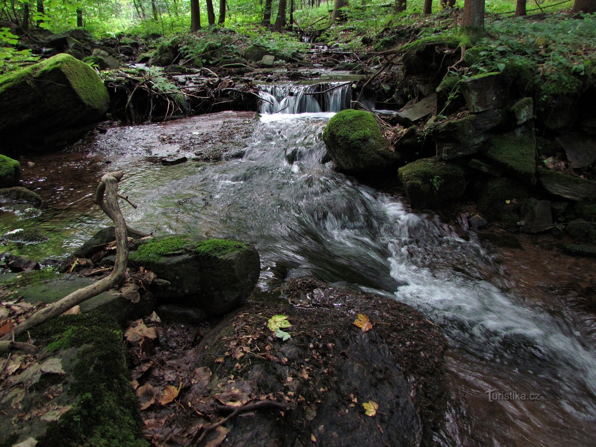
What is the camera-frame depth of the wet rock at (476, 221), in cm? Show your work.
Edge pixels: (468, 221), (487, 221)
Physical span parallel to the image plane ≈ 35.5 cm
Span in pixels = 487 − 468 = 19 px
Focal length ≈ 310 px
Distance = focal length × physical span / span in pixels = 310 × 35.5 / 19 = 579.2 cm
